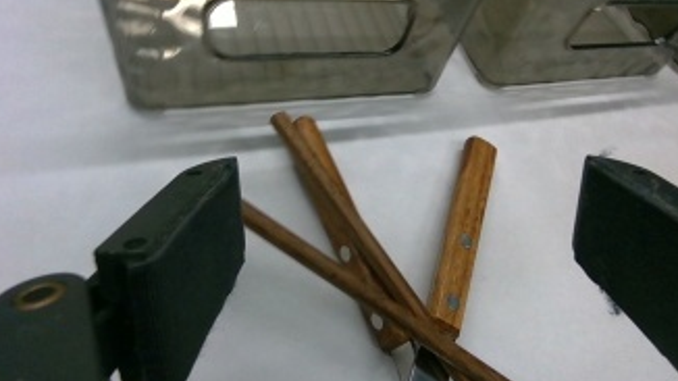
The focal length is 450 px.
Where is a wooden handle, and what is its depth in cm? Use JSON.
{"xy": [450, 292], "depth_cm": 16.5}
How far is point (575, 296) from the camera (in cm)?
19.5
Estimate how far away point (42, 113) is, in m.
0.18
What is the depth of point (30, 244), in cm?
15.2
